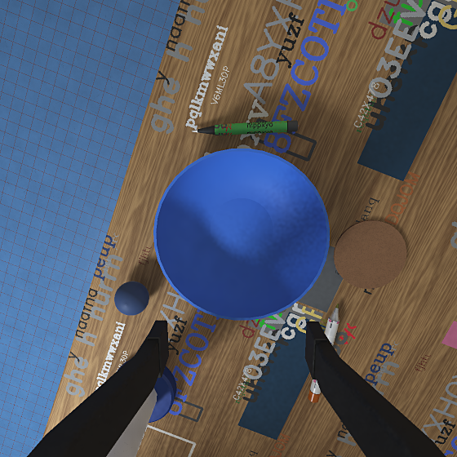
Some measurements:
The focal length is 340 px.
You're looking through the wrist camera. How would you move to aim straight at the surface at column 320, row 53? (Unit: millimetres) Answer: 94 to the right and 201 up
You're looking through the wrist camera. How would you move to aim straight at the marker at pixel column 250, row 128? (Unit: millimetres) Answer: 15 to the right and 118 up
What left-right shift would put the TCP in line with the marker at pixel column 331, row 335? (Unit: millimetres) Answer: 122 to the right
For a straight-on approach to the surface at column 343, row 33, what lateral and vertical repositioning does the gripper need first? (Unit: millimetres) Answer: 118 to the right and 220 up
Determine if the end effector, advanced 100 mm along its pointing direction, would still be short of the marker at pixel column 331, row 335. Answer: Yes.
